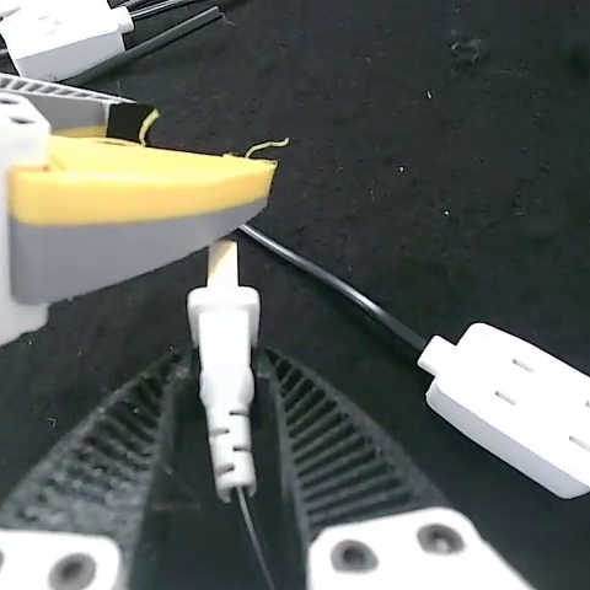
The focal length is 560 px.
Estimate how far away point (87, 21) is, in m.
0.252
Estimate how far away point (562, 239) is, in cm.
20.0
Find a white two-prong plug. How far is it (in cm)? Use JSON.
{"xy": [223, 338], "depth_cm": 11.6}
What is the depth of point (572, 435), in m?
0.148
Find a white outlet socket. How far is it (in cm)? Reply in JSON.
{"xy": [531, 407], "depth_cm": 15.2}
